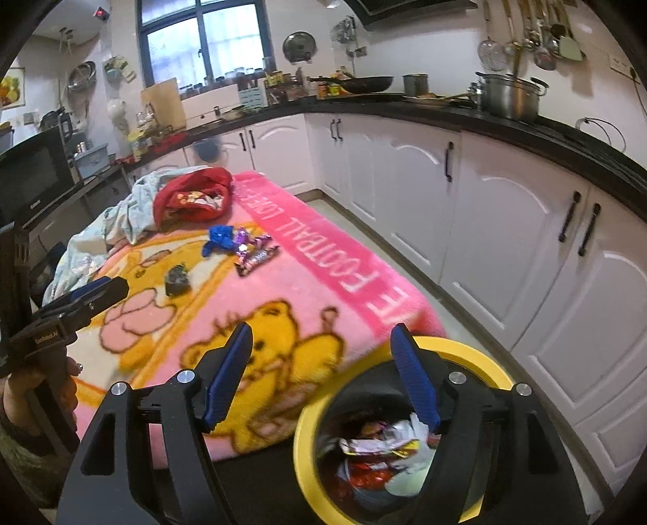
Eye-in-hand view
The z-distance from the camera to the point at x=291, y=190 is 1745mm.
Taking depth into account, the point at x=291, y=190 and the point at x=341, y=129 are 691mm apart.
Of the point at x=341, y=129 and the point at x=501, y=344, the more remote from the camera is the point at x=341, y=129.
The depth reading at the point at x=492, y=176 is 506mm.
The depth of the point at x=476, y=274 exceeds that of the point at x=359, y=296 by 376mm.
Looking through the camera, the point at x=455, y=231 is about 723mm away.
